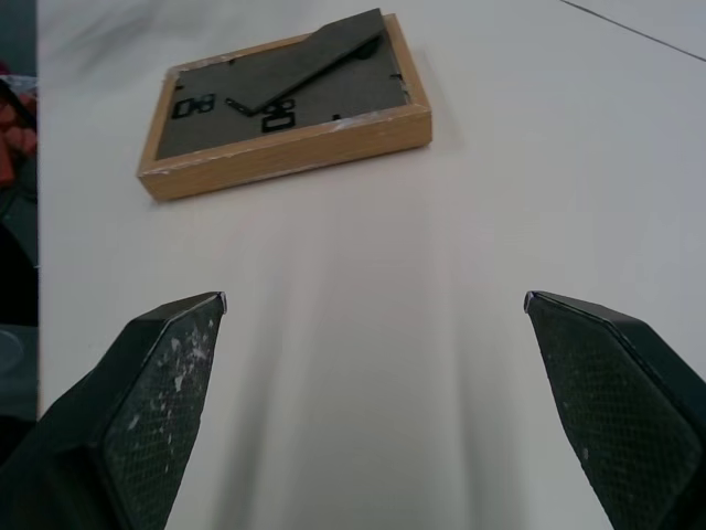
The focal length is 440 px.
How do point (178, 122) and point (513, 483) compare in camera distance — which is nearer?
point (513, 483)

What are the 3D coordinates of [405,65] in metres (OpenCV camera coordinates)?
(0.031, -0.105, 0.229)

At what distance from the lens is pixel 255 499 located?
0.478 feet

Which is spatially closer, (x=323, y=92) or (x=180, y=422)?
(x=180, y=422)

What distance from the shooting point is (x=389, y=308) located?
0.580ft

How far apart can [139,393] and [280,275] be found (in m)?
0.133

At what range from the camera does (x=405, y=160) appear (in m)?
0.224

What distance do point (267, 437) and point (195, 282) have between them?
7.9 centimetres

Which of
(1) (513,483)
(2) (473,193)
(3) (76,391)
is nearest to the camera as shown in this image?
(3) (76,391)

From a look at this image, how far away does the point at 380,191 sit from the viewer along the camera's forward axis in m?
0.214

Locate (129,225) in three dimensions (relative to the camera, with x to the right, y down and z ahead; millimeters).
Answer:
(-114, -20, 227)

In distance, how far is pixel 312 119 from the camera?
21.6 cm

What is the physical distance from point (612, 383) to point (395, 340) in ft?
0.337

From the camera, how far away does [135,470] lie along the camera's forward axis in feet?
0.198

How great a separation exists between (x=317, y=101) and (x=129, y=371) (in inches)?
7.50

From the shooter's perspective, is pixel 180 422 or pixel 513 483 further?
pixel 513 483

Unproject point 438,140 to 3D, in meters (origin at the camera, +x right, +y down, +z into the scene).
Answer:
(0.048, -0.065, 0.229)

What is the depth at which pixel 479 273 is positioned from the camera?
0.180 metres

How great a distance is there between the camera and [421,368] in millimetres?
161

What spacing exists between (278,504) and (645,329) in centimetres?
12.3

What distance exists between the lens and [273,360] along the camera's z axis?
17.3 cm

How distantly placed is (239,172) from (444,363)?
137 millimetres

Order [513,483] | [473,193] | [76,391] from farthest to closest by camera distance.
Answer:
[473,193] > [513,483] > [76,391]
